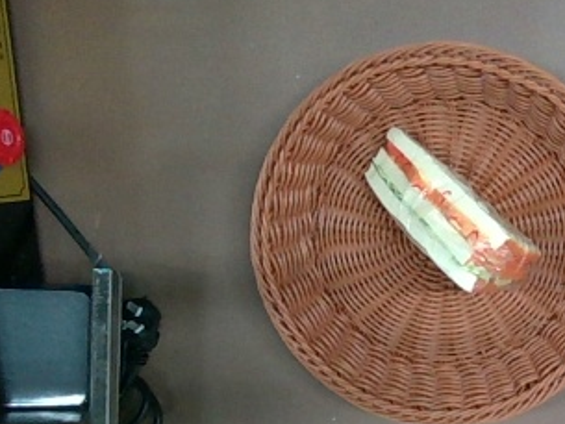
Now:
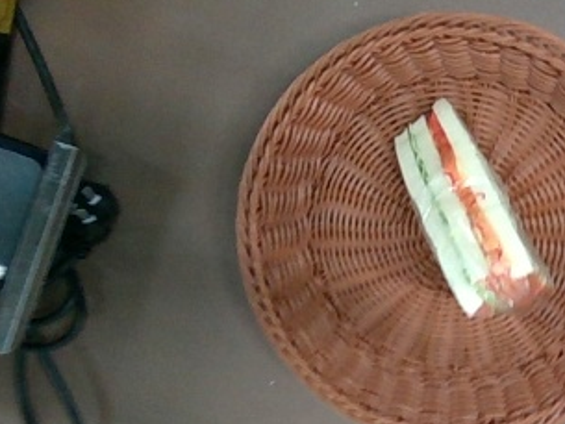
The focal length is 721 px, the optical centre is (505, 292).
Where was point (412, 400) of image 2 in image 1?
[454, 391]
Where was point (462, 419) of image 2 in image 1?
[501, 392]
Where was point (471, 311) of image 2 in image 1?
[471, 289]
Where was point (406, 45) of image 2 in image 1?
[347, 93]
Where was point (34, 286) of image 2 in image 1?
[113, 397]
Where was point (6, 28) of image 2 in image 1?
[26, 195]
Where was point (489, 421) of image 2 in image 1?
[525, 385]
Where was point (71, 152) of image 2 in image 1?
[108, 274]
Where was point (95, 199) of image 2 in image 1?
[138, 310]
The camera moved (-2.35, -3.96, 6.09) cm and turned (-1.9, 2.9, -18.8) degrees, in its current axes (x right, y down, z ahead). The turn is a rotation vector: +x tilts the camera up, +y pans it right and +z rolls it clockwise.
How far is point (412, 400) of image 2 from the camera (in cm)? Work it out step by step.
Match in image 1: (454, 391)
Lens distortion: small
Corrected for the turn = (454, 391) rotated by (1.9, -2.9, 18.8) degrees = (393, 340)
Disparity in y = 340 - 400 = -60 px
Pixels from centre = 340 - 292 = 48 px
Depth = (focal length * move down - pixels from centre * move ahead) / disparity = (721 * (-3.96) - 48 * 6.09) / (-60) = (-2855.16 - 292.32) / (-60) = -3147.48 / (-60) = 52.5 cm
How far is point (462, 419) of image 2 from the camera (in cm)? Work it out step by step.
Match in image 1: (501, 392)
Lens distortion: small
Corrected for the turn = (501, 392) rotated by (1.9, -2.9, 18.8) degrees = (437, 356)
Disparity in y = 356 - 419 = -63 px
Pixels from centre = 356 - 292 = 64 px
Depth = (focal length * move down - pixels from centre * move ahead) / disparity = (721 * (-3.96) - 64 * 6.09) / (-63) = (-2855.16 - 389.76) / (-63) = -3244.92 / (-63) = 51.5 cm
